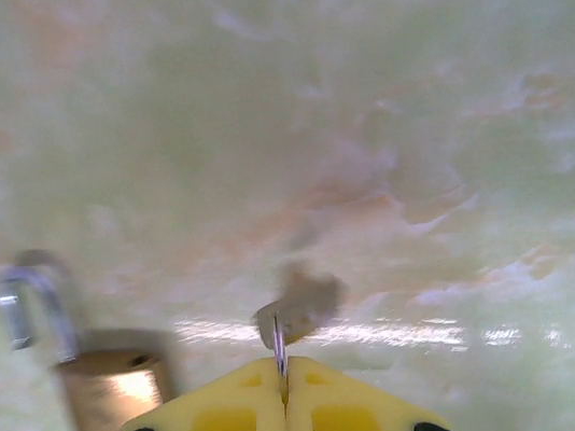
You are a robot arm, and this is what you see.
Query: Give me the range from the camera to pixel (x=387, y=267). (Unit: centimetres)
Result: about 13.7 centimetres
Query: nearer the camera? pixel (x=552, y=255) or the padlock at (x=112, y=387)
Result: pixel (x=552, y=255)
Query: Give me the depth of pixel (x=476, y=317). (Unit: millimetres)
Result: about 134 millimetres
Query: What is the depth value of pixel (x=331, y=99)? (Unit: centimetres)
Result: about 12.8 centimetres
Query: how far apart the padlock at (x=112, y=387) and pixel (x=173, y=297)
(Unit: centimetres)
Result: about 4.1 centimetres
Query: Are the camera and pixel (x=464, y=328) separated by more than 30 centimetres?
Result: no
